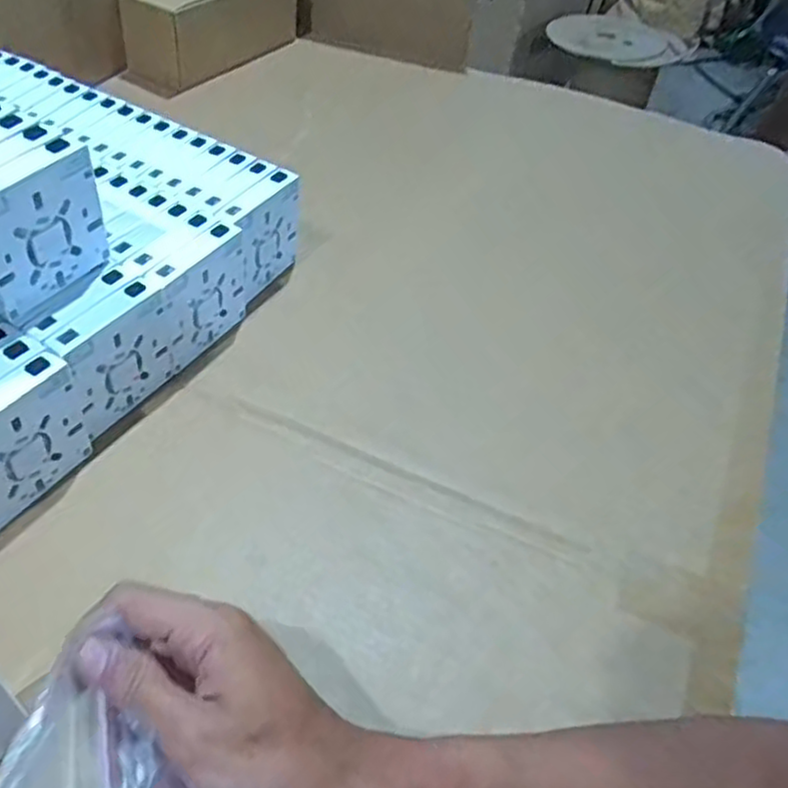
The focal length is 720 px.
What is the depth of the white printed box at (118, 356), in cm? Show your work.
Opposite edges: (148, 276), (94, 439)
Actual size ~ 11.8 cm
Size in the image = sqrt((148 - 94)**2 + (439 - 276)**2) = 172 px
Distance = focal length * actual size / size in the image = 720 * 11.8 / 172 = 49.4 cm
